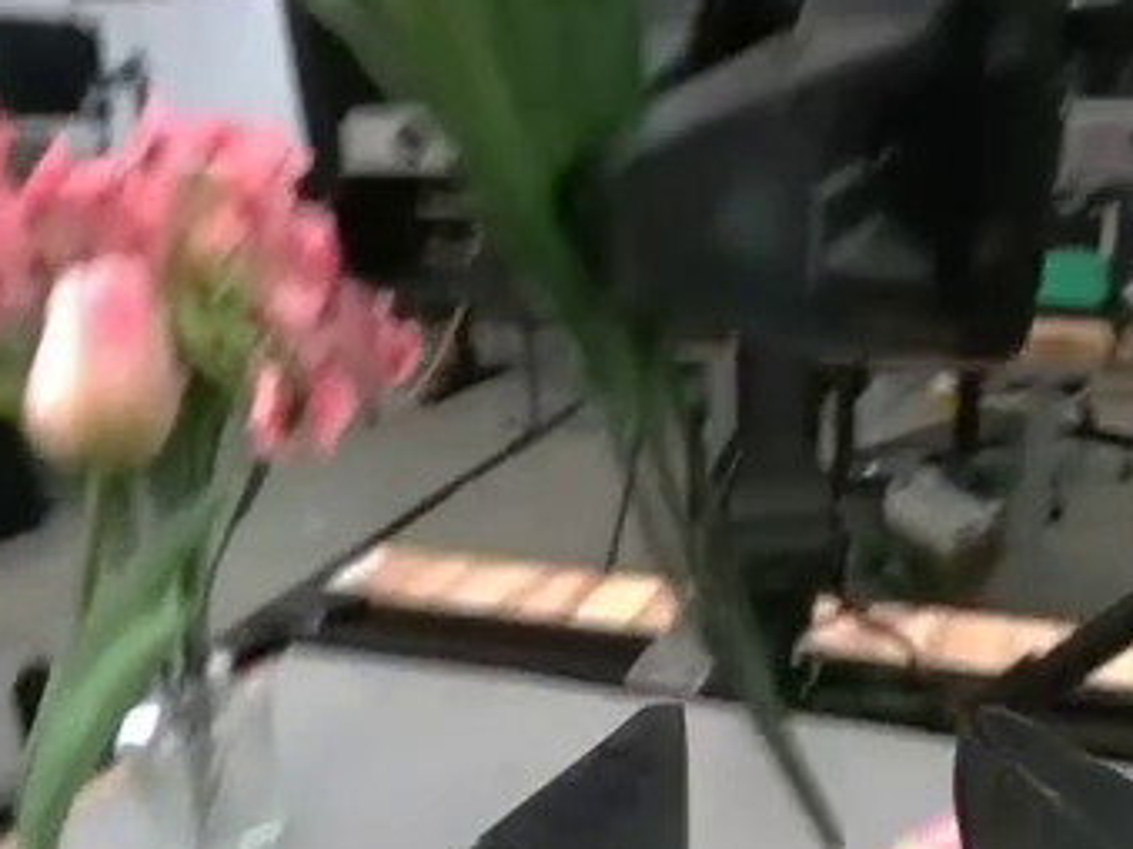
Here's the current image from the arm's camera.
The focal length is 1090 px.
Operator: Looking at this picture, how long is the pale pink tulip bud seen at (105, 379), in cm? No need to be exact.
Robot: approx. 5 centimetres
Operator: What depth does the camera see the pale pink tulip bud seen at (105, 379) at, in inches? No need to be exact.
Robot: approx. 10 inches
